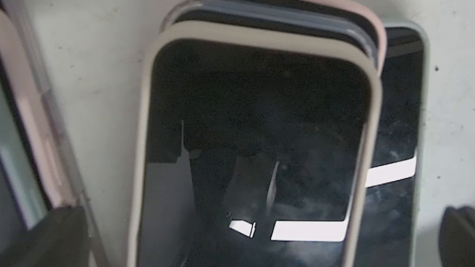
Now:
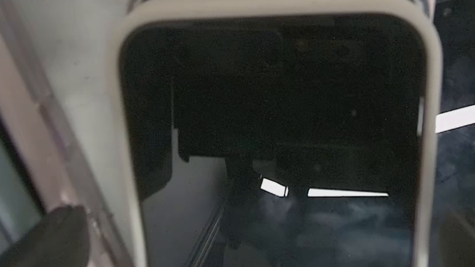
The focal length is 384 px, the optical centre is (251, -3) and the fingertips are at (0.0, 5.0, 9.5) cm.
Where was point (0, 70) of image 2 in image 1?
[18, 64]
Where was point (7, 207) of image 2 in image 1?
[15, 169]
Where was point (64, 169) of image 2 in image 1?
[57, 151]
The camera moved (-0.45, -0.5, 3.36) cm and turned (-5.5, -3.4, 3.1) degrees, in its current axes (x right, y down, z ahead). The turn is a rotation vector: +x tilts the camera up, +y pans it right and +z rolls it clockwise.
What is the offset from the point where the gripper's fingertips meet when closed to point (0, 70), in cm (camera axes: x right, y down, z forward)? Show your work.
Match in image 1: (18, 64)
Lens distortion: small
With the camera's turn undone = (18, 64) rotated by (5.5, 3.4, -3.1) degrees = (54, 36)
Shift in x = 54 - 0 = 54 px
Pixels from centre = 54 - 251 = -197 px
Depth = (focal length × move right - pixels from centre × move ahead) / shift = (384 × (-0.45) - (-197) × 3.36) / 54 = (-172.8 - (-661.92)) / 54 = 489.12 / 54 = 9.1 cm
Right of the camera = (x - centre x) × depth / focal length = (0 - 251) × 9.1 / 384 = -5.9 cm
Down from the camera = (y - centre y) × depth / focal length = (70 - (-3)) × 9.1 / 384 = 1.7 cm
Offset = (right, down, depth) - fingertips = (-5.9, 1.7, 9.1) - (0.0, 5.0, 9.5) = (-5.9, -3.3, -0.4) cm
Between the fingers? no
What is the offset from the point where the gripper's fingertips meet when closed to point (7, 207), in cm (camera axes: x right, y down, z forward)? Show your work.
Match in image 1: (15, 169)
Lens distortion: small
With the camera's turn undone = (15, 169) rotated by (5.5, 3.4, -3.1) degrees = (61, 133)
Shift in y = 133 - 207 = -74 px
Pixels from centre = 133 - (-3) = 136 px
Depth = (focal length × move down - pixels from centre × move ahead) / shift = (384 × (-0.5) - 136 × 3.36) / (-74) = (-192 - 456.96) / (-74) = -648.96 / (-74) = 8.8 cm
Right of the camera ≈ -5.6 cm
Down from the camera ≈ 4.5 cm
Offset = (right, down, depth) - fingertips = (-5.6, 4.5, 8.8) - (0.0, 5.0, 9.5) = (-5.6, -0.5, -0.7) cm
Between the fingers? no
